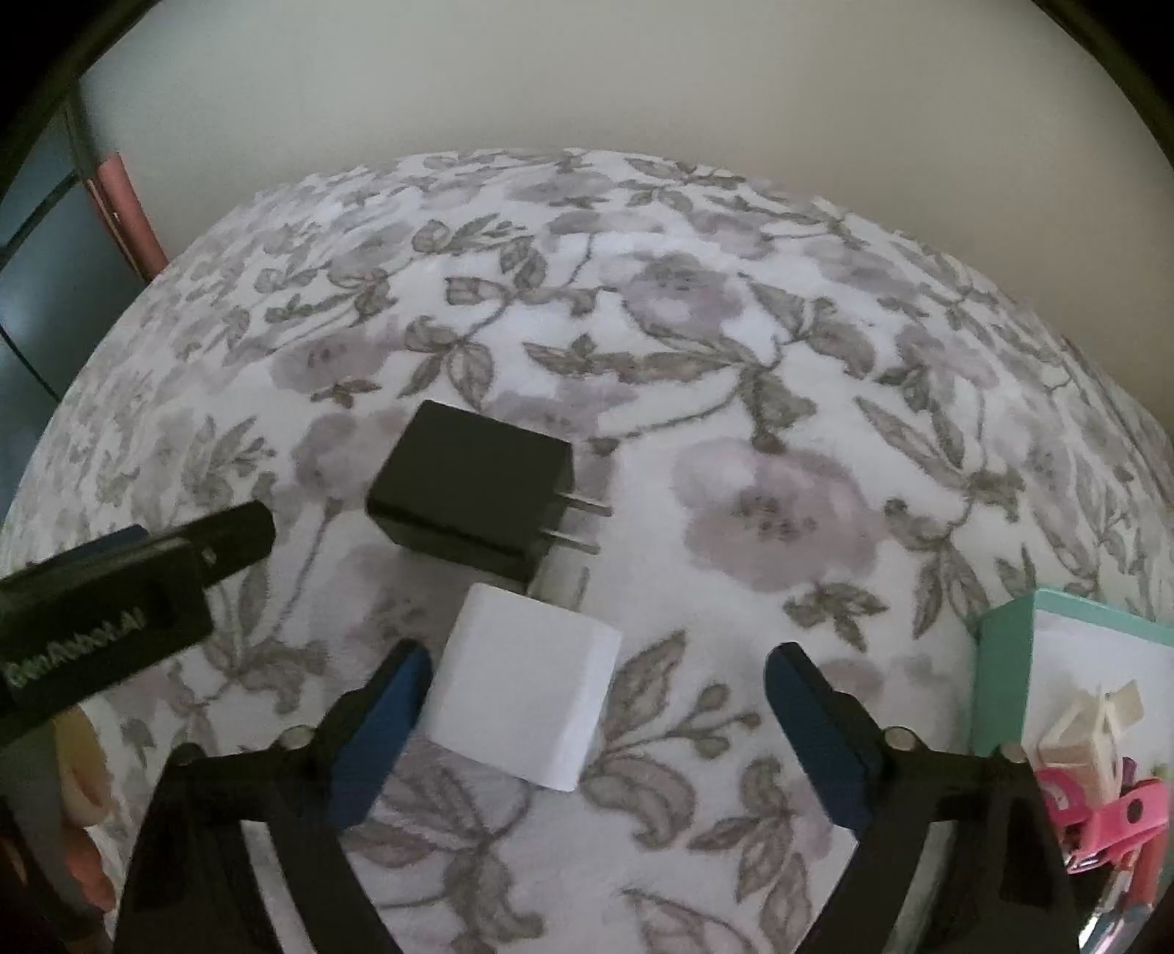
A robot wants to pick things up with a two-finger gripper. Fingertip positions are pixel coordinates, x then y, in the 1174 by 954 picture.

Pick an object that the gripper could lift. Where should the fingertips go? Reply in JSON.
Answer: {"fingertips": [[430, 650], [643, 724]]}

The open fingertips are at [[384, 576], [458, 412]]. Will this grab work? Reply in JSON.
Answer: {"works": true}

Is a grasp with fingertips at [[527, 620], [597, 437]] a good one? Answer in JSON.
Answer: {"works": false, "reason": "blocked"}

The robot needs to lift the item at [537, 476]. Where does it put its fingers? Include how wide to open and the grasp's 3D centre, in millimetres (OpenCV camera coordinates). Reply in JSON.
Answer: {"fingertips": [[371, 568], [596, 445]], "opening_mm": 83, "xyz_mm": [-36, -4, 139]}

